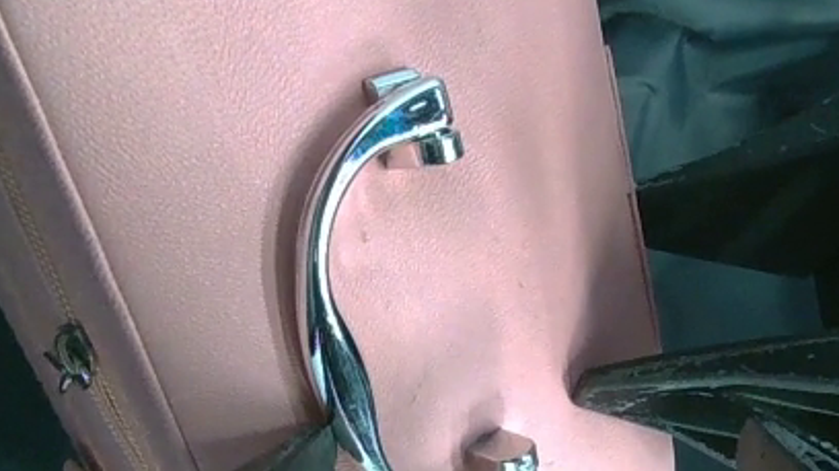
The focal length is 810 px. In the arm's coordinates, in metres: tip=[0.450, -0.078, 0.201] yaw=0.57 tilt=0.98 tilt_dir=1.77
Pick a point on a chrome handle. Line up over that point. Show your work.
Chrome handle: pixel (325, 319)
Going straight down, the gripper lands at: (472, 424)
Gap right in the image ≈ -0.035 m
Gap up in the image ≈ 0.021 m
Image right, in the arm's axes = (cos(yaw), sin(yaw)) = (cos(0.57), sin(0.57)) = (0.842, 0.540)
Image up, in the arm's axes = (-sin(yaw), cos(yaw)) = (-0.540, 0.842)
Move = gap right × image right + gap up × image up = -0.035 × (0.842, 0.540) + 0.021 × (-0.540, 0.842) = (-0.041, -0.001) m
New position = tip + move = (0.450, -0.078) + (-0.041, -0.001) = (0.409, -0.079) m
Length of the move = √((-0.041)² + (-0.001)²) = 0.041 m
Lined up to begin with (within 0.02 m)? 0.041 ≥ 0.02, so no
